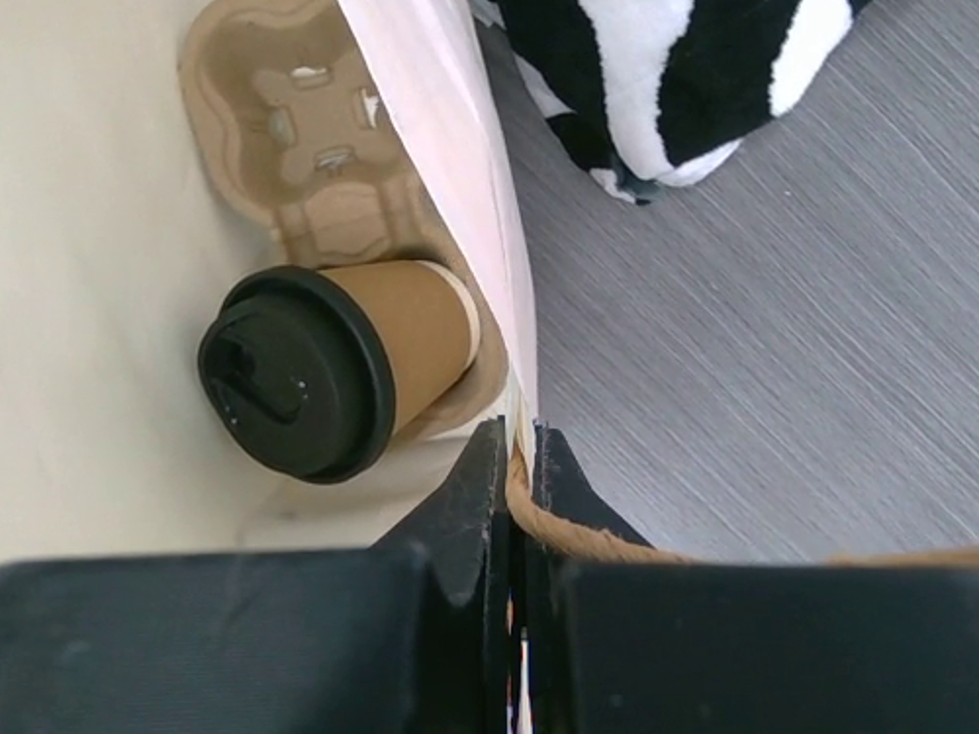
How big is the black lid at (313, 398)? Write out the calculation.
Real span ≈ 8.8 cm
Endpoints: (239, 286), (361, 470)
Apparent span = sqrt((361 - 239)^2 + (470 - 286)^2) = 221 px
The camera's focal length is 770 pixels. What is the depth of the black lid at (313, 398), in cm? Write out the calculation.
Distance from the camera = focal length * real span / apparent span = 770 * 8.8 / 221 = 30.7 cm
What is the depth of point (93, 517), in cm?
27.6
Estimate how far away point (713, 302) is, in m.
0.413
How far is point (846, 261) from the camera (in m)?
0.413
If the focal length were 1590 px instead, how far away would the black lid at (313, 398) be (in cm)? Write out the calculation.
Distance from the camera = focal length * real span / apparent span = 1590 * 8.8 / 221 = 63.3 cm
